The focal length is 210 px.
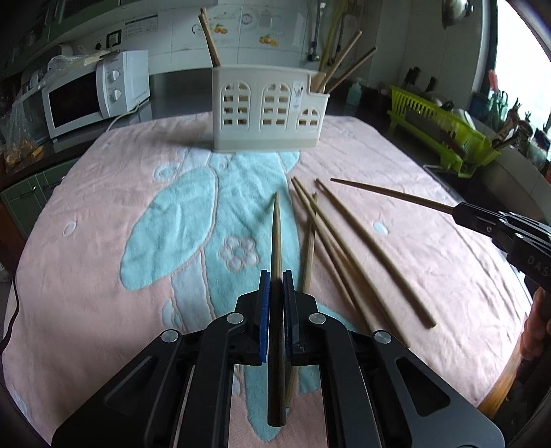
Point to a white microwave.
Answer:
(90, 93)

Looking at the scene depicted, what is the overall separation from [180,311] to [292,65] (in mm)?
1179

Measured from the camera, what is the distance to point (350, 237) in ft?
0.743

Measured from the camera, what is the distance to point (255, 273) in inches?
7.22

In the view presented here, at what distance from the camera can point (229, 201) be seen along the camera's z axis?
0.244m

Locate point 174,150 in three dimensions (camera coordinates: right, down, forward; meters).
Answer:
(-0.181, -0.126, 0.326)

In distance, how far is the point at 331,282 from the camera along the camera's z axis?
185 millimetres

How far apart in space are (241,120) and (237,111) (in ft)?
0.055

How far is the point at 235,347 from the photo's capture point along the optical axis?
0.068 metres

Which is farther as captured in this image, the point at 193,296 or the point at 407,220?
the point at 407,220

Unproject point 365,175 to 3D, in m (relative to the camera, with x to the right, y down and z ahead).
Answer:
(0.149, -0.080, 0.333)

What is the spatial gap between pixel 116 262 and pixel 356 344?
0.694 feet

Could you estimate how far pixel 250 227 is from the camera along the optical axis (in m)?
0.220

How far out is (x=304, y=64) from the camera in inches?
35.49

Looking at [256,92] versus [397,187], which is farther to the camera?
[397,187]

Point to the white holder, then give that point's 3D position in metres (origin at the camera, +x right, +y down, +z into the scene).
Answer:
(269, 114), at (-0.014, -0.171, 0.304)

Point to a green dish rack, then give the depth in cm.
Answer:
[444,138], 49.5 cm

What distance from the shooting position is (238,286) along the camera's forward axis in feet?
0.565

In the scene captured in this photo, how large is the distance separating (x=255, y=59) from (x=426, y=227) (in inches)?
41.60

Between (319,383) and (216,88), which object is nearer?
(319,383)
